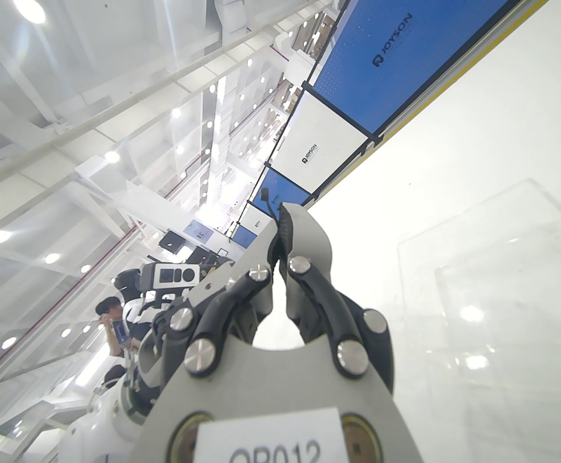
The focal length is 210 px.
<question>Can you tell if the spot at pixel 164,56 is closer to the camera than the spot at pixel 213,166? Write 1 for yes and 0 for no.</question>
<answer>1</answer>
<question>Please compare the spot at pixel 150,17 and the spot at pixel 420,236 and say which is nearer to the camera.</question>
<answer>Out of the spot at pixel 150,17 and the spot at pixel 420,236, closest to the camera is the spot at pixel 420,236.</answer>
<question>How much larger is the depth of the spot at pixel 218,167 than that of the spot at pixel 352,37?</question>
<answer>Along the viewing axis, the spot at pixel 218,167 lies beyond the spot at pixel 352,37 by 5.84 meters.</answer>
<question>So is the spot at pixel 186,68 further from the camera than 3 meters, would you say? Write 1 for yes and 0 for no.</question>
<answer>1</answer>
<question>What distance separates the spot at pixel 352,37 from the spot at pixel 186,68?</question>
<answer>The Euclidean distance from the spot at pixel 352,37 to the spot at pixel 186,68 measures 5.41 meters.</answer>
